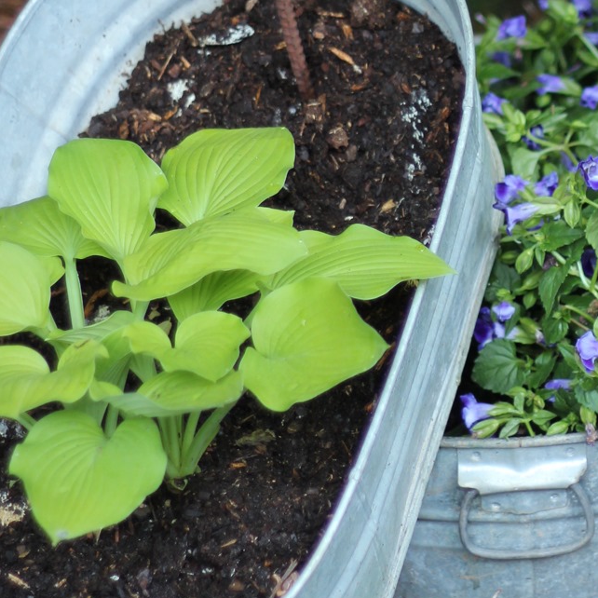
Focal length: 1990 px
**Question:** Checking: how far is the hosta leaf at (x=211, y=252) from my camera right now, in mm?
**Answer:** 1341 mm

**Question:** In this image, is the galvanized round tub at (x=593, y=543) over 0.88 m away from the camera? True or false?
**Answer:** true

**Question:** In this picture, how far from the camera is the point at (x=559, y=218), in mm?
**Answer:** 1538 mm

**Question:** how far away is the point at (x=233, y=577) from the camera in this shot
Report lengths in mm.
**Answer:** 1361 mm

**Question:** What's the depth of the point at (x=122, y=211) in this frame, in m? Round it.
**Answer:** 1.41 m

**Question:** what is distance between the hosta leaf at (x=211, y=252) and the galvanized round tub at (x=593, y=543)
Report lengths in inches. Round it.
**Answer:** 15 in

